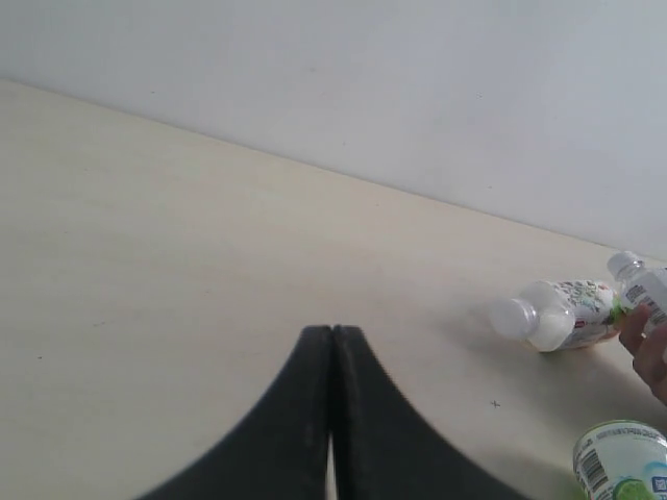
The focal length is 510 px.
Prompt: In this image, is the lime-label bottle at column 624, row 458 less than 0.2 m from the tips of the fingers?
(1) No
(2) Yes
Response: (1)

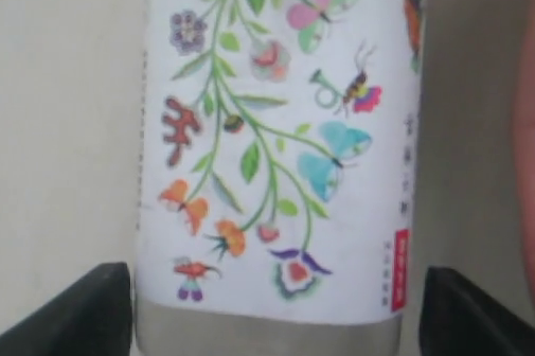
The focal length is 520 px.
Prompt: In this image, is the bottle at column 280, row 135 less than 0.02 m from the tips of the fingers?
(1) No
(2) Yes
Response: (1)

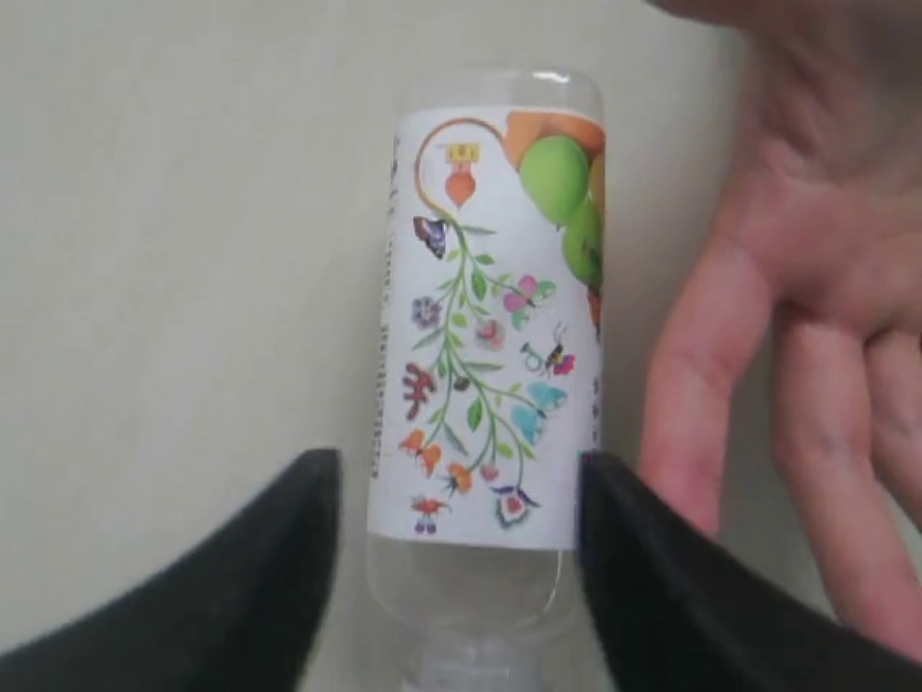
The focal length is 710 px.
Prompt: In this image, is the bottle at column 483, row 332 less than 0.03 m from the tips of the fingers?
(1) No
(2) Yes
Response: (1)

